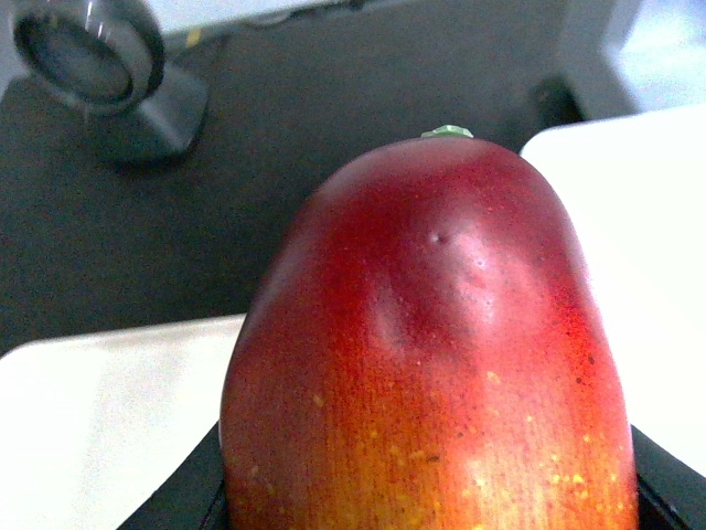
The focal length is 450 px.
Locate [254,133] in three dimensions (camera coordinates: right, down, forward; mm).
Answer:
(-96, -123, 384)

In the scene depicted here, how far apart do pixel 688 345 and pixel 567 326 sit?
12.8cm

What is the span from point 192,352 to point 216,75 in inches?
11.39

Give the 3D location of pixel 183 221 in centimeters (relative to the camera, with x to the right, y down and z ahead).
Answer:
(-14.1, -4.1, 34.4)

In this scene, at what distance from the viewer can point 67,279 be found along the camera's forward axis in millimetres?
331

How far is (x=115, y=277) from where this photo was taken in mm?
325

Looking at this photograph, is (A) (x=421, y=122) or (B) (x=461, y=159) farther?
(A) (x=421, y=122)

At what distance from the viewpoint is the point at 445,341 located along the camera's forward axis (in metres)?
0.061

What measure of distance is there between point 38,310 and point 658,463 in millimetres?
379

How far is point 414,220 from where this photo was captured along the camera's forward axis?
6.9 centimetres

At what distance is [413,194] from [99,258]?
1.111ft

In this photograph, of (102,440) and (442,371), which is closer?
(442,371)

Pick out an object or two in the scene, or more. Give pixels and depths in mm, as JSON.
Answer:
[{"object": "mango", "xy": [430, 352], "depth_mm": 61}]

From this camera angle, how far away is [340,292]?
0.065 metres

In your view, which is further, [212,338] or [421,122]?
[421,122]

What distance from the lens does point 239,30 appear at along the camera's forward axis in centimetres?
47.4

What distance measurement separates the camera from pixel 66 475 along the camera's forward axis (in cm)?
25.5

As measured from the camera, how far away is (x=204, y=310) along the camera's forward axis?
298 millimetres
